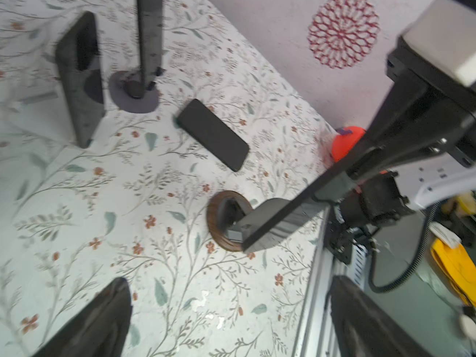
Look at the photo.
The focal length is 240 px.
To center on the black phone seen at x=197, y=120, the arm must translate left.
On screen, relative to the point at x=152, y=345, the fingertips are higher.
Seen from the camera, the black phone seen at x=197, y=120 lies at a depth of 45.2 centimetres.
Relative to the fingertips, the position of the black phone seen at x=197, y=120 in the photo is higher.
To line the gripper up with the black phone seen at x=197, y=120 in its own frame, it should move 6.2 centimetres to the left and 6.8 centimetres down.
